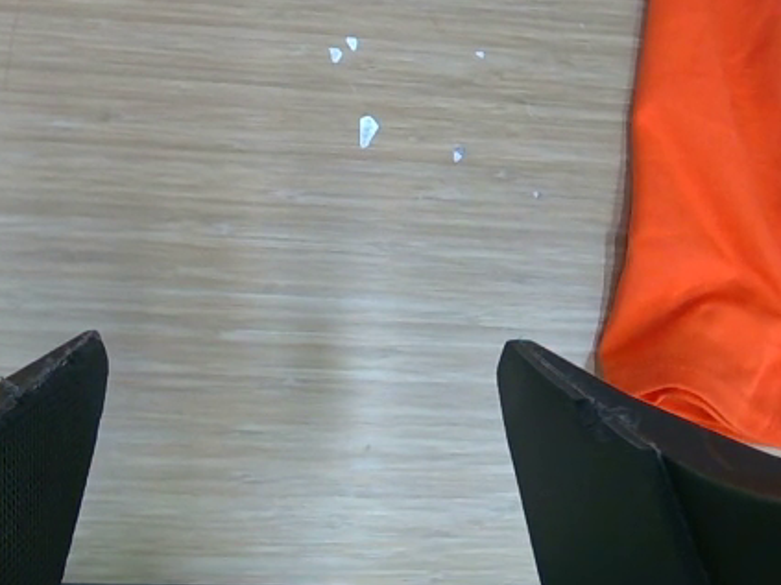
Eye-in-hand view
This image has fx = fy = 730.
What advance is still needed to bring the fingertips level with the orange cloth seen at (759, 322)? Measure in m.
Still 0.123 m.
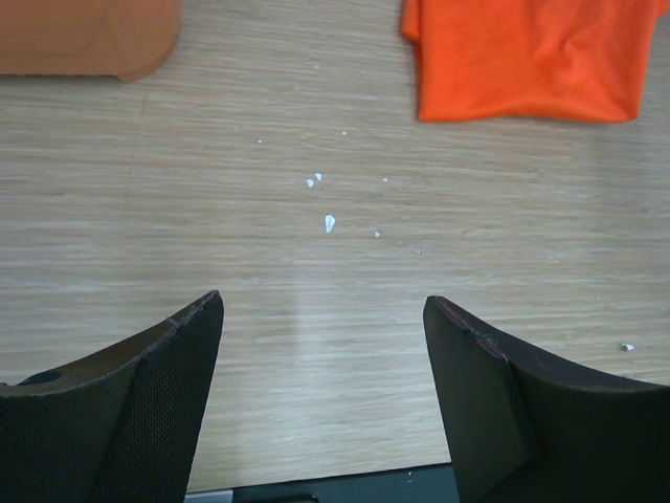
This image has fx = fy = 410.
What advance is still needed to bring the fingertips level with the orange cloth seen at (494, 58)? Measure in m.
Still 0.338 m.
